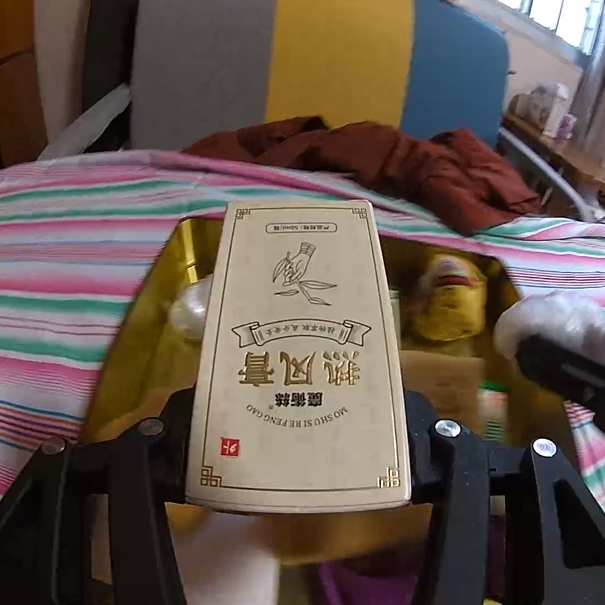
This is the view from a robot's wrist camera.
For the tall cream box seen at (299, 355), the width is 5.0 cm.
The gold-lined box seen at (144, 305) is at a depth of 19.7 cm.
